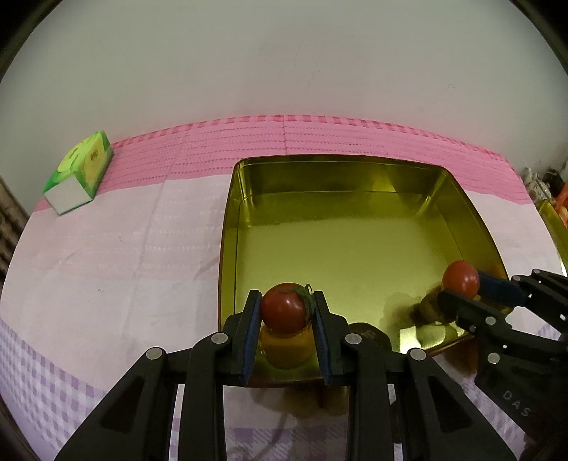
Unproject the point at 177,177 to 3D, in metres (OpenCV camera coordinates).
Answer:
(-0.134, -0.081, 0.244)

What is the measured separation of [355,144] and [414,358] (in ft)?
0.987

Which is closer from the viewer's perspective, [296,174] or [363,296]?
[363,296]

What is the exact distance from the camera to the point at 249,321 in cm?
9.1

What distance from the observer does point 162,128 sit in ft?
1.054

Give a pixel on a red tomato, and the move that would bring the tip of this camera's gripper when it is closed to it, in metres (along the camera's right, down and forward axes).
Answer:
[284, 314], offset (0.001, 0.001, -0.028)

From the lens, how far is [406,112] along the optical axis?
0.307 meters

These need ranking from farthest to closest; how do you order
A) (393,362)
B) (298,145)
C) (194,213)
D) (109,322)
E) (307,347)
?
(298,145) > (194,213) > (109,322) > (307,347) > (393,362)

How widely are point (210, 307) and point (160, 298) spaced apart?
0.048m

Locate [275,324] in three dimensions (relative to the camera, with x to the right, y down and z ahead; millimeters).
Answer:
(-4, 42, 104)

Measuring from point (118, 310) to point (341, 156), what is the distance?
0.833 feet

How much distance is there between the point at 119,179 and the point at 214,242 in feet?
0.731

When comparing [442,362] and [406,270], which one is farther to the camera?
[406,270]

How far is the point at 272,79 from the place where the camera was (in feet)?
0.905

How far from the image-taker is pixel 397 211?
21.4 cm

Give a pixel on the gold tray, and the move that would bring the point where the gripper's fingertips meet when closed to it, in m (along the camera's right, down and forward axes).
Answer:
[227,231], offset (-0.038, -0.042, 0.017)

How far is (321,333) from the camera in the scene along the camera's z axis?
8.7 centimetres

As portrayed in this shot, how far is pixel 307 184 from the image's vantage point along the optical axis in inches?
8.47

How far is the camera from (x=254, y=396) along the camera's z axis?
0.401ft

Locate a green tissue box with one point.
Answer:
(80, 170)
